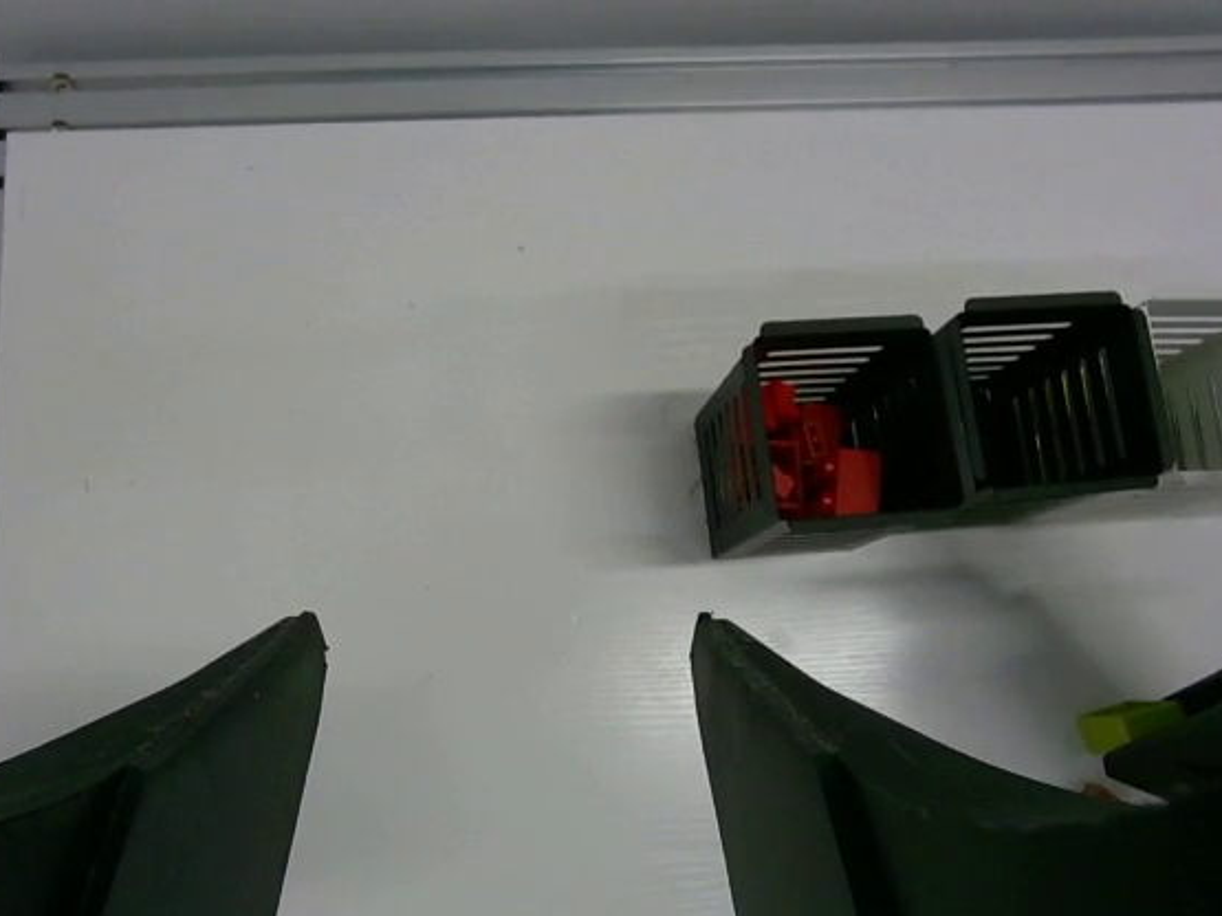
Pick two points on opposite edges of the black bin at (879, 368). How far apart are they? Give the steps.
Actual span ≈ 12.0 cm
Edges: (700, 450), (959, 414)
Span in pixels = sqrt((959 - 700)^2 + (450 - 414)^2) = 261 px
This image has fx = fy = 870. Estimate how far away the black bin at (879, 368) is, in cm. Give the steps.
Depth = focal length * actual span / span in pixels = 870 * 12.0 / 261 = 40.0 cm
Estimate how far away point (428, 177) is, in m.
0.466
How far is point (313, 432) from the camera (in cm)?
43.6
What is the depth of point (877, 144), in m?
0.486
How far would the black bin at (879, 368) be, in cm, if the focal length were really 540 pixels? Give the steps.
Depth = focal length * actual span / span in pixels = 540 * 12.0 / 261 = 24.8 cm
